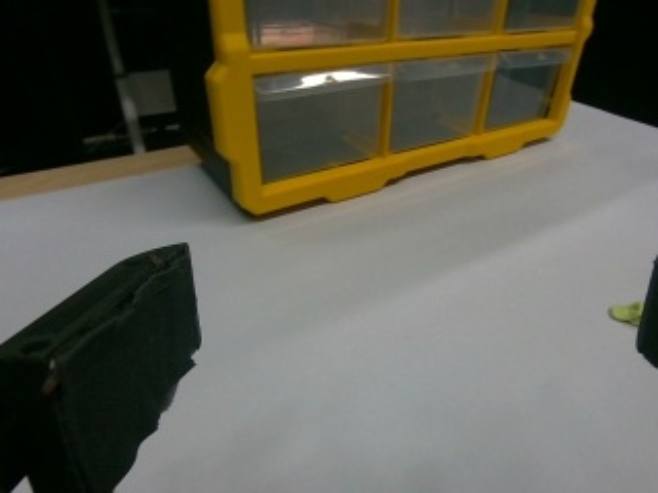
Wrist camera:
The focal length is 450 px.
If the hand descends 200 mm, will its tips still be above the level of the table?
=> Nope.
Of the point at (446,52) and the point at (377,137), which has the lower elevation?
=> The point at (377,137).
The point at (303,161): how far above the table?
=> 37 mm.
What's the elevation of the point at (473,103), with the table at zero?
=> 60 mm.
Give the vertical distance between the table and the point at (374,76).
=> 100 mm.
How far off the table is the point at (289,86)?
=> 101 mm.
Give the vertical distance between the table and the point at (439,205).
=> 0 mm.
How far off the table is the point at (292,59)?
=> 117 mm.
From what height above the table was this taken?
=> 189 mm.
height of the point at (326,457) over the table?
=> 0 mm.
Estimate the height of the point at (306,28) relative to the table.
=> 134 mm.
